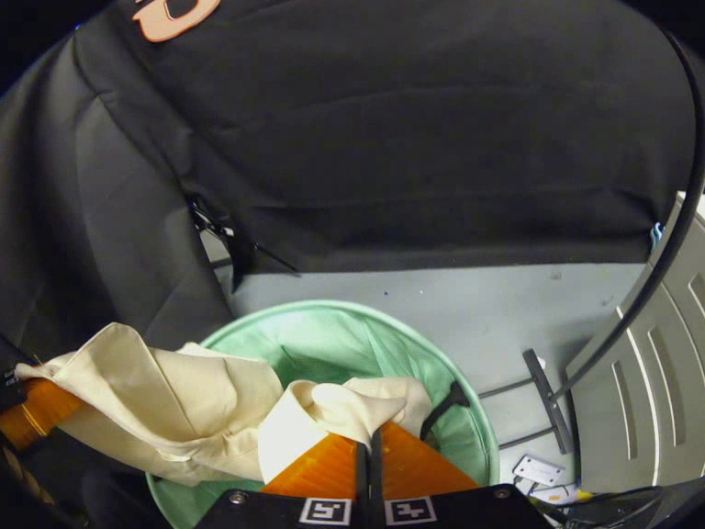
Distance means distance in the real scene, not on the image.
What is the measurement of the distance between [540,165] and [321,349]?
2.598 ft

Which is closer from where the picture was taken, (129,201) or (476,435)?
(476,435)

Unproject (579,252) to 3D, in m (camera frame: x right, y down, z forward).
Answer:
(0.824, -0.071, 0.836)

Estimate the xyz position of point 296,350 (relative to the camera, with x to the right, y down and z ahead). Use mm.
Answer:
(-74, 125, 361)

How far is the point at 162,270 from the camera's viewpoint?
73.3cm

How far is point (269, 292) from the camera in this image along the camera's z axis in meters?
1.08

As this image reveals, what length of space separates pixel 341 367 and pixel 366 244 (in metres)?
0.68

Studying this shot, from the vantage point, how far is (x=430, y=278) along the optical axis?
0.97 metres

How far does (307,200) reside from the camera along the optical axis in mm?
895

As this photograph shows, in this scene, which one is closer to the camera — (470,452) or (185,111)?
(470,452)

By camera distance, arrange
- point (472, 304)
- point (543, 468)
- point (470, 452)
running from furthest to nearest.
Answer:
point (472, 304), point (543, 468), point (470, 452)

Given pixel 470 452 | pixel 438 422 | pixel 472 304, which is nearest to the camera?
pixel 470 452

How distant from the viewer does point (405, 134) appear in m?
0.69

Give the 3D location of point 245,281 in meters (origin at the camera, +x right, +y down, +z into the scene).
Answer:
(-0.441, 0.074, 1.153)

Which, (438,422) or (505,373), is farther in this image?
(505,373)

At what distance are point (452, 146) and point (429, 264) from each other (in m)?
0.47

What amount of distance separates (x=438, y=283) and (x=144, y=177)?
1.02 meters

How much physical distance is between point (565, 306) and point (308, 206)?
2.990 feet

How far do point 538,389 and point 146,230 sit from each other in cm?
120.7

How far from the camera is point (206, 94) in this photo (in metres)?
0.60

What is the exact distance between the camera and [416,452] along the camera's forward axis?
0.09m

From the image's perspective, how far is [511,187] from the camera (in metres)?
0.75

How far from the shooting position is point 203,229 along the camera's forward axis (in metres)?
0.91
